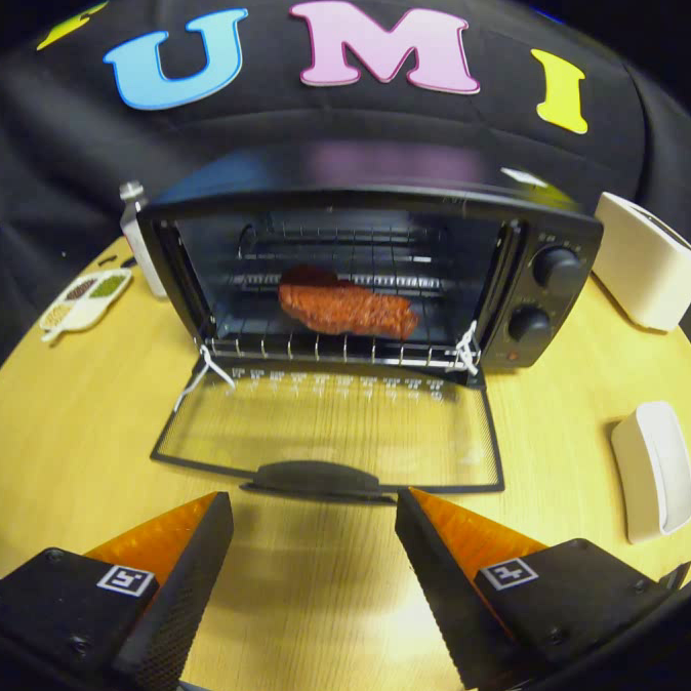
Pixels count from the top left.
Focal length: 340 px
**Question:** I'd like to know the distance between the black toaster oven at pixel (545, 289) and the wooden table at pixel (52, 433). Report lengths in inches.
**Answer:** 20.4

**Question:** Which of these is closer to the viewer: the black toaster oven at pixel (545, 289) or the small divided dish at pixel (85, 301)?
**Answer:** black toaster oven

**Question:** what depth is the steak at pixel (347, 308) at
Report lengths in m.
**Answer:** 0.236

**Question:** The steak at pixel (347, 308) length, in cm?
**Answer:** 10.6

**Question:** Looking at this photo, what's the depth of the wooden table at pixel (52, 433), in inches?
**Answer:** 12.3

